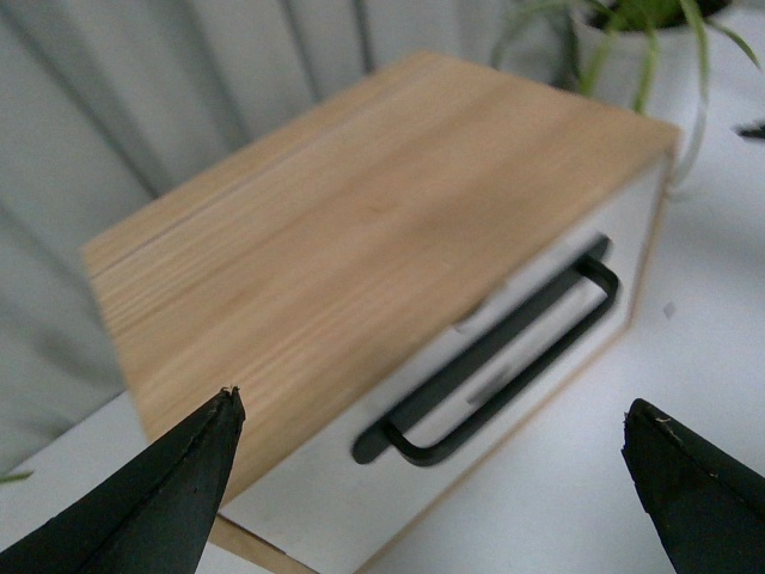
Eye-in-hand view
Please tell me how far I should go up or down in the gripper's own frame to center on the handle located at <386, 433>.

Down: 116 mm.

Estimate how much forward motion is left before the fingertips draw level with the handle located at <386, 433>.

Approx. 100 mm.

